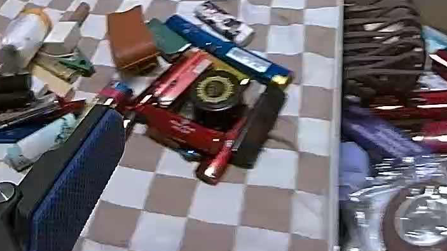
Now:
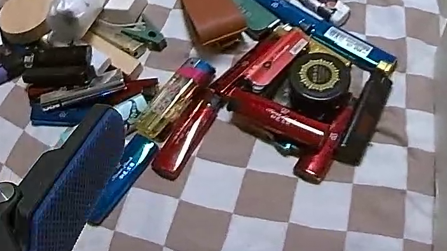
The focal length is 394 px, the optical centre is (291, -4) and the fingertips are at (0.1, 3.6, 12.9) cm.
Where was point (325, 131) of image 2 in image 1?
[220, 139]
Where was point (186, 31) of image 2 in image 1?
[112, 58]
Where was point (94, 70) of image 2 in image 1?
[34, 94]
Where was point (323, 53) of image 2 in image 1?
[223, 71]
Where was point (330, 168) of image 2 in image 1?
[226, 171]
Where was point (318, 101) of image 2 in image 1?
[214, 113]
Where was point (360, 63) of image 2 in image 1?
[258, 78]
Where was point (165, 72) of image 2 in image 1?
[92, 94]
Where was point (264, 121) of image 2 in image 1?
[169, 132]
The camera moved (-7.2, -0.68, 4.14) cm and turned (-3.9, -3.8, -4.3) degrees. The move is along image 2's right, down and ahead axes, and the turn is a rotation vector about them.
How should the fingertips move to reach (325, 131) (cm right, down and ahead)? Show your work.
In image 1: (220, 139)
Lens distortion: too large to triangulate
Depth ≈ 27.7 cm
Right of the camera ≈ 2.4 cm
Down from the camera ≈ 10.0 cm
Offset = (right, down, depth) - fingertips = (2.4, 10.0, 27.7) - (0.1, 3.6, 12.9) = (2.3, 6.4, 14.8) cm
Would the fingertips close on that exact spot? no
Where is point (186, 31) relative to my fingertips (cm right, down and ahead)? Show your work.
In image 1: (112, 58)
Lens distortion: too large to triangulate
Depth ≈ 37.0 cm
Right of the camera ≈ -10.2 cm
Down from the camera ≈ 3.4 cm
Offset = (right, down, depth) - fingertips = (-10.2, 3.4, 37.0) - (0.1, 3.6, 12.9) = (-10.3, -0.2, 24.1) cm
Would the fingertips close on that exact spot? no
